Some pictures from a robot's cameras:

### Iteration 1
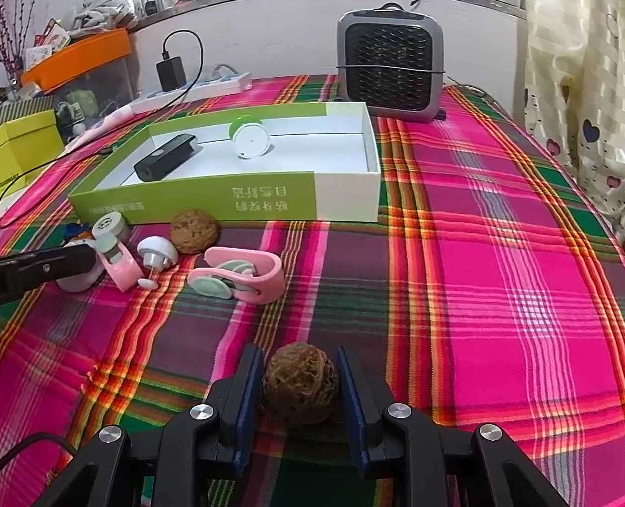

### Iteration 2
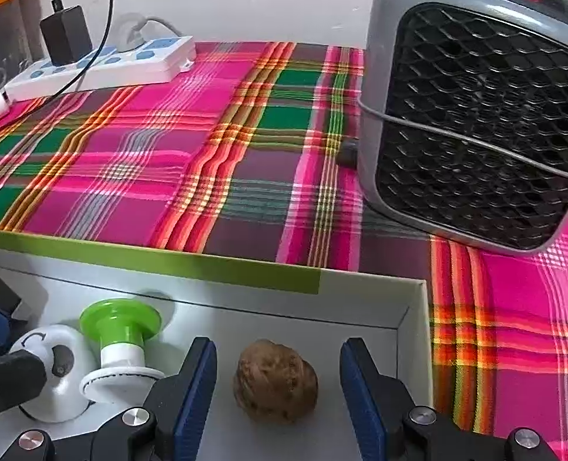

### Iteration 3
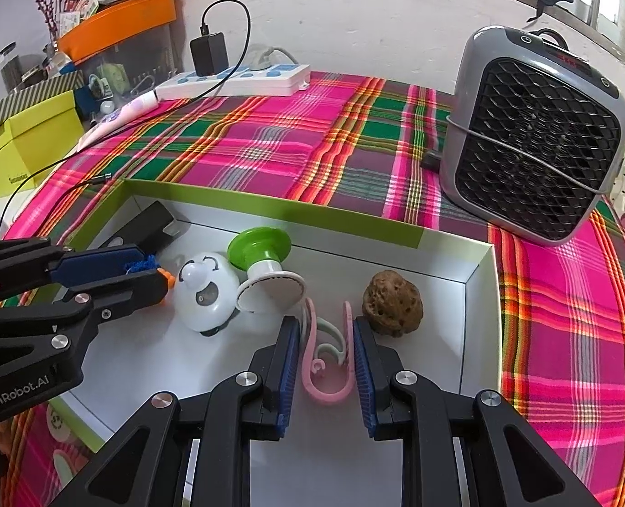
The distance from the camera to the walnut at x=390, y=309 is 11 centimetres.
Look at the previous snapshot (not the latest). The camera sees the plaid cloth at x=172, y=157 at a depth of 23 centimetres.
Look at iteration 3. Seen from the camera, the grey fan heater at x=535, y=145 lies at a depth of 11 centimetres.
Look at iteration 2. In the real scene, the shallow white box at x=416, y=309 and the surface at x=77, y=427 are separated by 14 centimetres, point to point.
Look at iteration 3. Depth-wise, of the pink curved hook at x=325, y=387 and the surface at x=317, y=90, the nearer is the pink curved hook at x=325, y=387.
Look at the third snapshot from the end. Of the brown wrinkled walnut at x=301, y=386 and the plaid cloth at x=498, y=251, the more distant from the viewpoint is the plaid cloth.
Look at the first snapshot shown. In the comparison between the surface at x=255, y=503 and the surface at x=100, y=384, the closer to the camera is the surface at x=255, y=503.
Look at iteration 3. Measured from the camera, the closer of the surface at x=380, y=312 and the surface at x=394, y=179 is the surface at x=380, y=312.
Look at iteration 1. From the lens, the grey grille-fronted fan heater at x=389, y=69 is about 28 centimetres away.
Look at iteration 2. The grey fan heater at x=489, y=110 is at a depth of 12 centimetres.
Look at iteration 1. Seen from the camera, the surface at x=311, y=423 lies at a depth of 10 centimetres.
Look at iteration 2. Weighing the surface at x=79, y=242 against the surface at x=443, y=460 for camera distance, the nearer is the surface at x=443, y=460.
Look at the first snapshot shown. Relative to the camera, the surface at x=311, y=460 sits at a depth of 10 centimetres.
